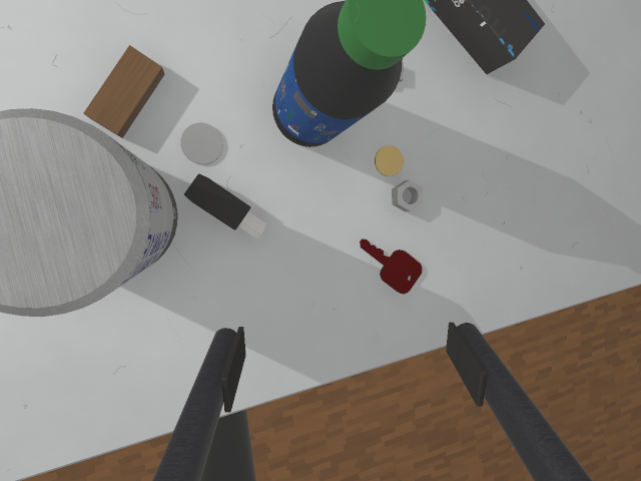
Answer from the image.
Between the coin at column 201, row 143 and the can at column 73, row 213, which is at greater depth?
Out of the coin at column 201, row 143 and the can at column 73, row 213, the one further from the camera is the coin.
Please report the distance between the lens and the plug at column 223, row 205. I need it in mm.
The plug at column 223, row 205 lies at roughly 247 mm from the camera.
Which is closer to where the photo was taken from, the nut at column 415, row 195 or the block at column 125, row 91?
Of the nut at column 415, row 195 and the block at column 125, row 91, the one in front from the camera's view is the block.
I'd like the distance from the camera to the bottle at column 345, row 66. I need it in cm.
In camera coordinates, the bottle at column 345, row 66 has a depth of 16.1 cm.
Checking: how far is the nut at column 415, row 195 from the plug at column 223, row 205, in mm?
As the crow flies, the nut at column 415, row 195 to the plug at column 223, row 205 is 134 mm.
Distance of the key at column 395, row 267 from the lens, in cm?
Seen from the camera, the key at column 395, row 267 lies at a depth of 28.9 cm.
